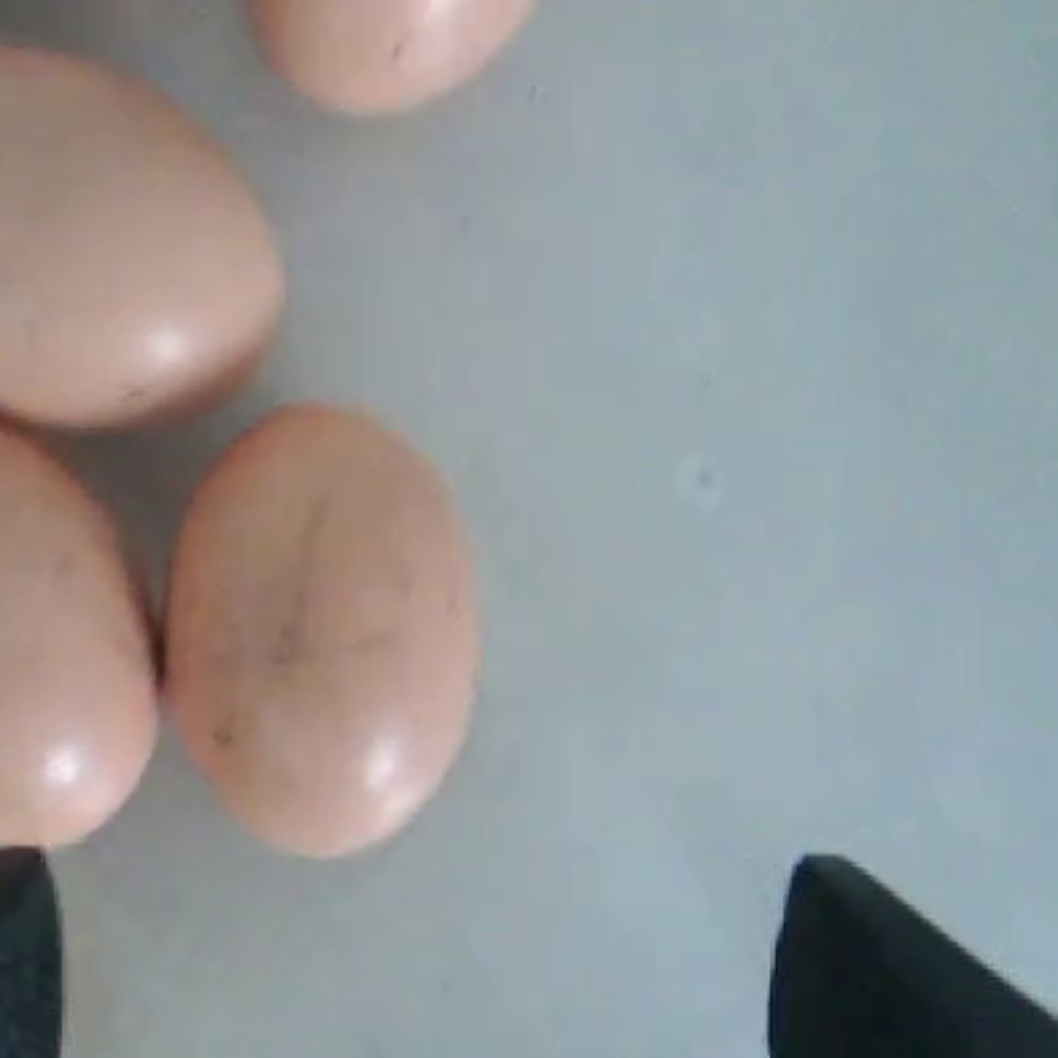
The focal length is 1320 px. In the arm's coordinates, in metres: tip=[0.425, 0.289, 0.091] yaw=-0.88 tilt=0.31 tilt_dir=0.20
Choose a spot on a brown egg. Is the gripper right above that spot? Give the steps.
Brown egg: pixel (25, 216)
Where the gripper would land: (374, 823)
Gap right in the picture ≈ -0.041 m
Gap up in the picture ≈ 0.070 m
Picture right, in the arm's axes = (cos(yaw), sin(yaw)) = (cos(-0.88), sin(-0.88)) = (0.637, -0.771)
Picture up, in the arm's axes = (-sin(yaw), cos(yaw)) = (0.771, 0.637)
Move = gap right × picture right + gap up × picture up = -0.041 × (0.637, -0.771) + 0.070 × (0.771, 0.637) = (0.028, 0.076) m
Goal = tip + move = (0.425, 0.289) + (0.028, 0.076) = (0.453, 0.365) m
Distance to move = √(0.028² + 0.076²) = 0.081 m
Lined up (within 0.02 m)? 0.081 ≥ 0.02, so no
